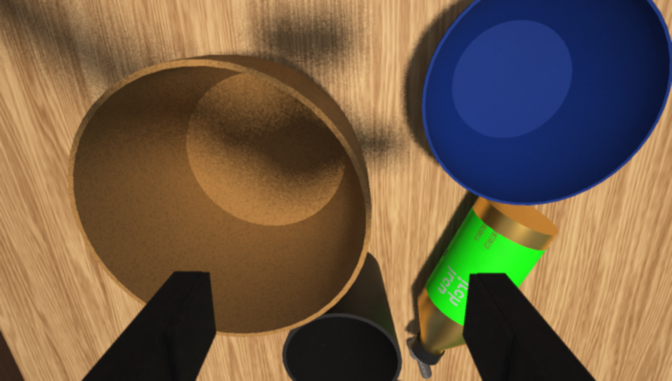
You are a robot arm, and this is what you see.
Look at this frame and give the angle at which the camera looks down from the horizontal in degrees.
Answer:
66°
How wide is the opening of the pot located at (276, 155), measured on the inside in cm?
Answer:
18.2 centimetres
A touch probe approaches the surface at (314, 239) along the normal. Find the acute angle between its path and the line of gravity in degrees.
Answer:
75°
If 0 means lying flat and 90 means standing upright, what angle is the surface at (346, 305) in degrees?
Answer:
83°
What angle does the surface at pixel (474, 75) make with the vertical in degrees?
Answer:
90°
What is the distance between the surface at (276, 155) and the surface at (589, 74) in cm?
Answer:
25.5 centimetres
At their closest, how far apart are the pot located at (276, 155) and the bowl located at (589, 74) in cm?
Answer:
4.4 centimetres
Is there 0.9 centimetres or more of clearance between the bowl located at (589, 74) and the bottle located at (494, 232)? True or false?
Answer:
true
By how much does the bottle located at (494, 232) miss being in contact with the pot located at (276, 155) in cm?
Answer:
9.3 centimetres
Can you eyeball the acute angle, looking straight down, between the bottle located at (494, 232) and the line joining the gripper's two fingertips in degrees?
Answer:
69°
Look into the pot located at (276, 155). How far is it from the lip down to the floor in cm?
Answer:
12.2 centimetres
